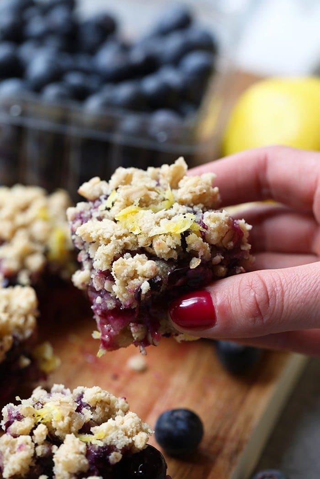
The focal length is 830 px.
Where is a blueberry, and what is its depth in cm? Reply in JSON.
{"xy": [236, 356], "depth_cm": 29.5}
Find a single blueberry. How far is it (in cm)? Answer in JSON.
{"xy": [178, 431], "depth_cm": 25.5}
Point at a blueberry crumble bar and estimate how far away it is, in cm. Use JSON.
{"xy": [151, 248], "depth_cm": 22.4}
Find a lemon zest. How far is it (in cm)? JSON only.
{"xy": [177, 224], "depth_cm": 22.3}
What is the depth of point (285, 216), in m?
0.297
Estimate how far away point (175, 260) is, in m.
0.223
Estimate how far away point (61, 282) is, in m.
0.307
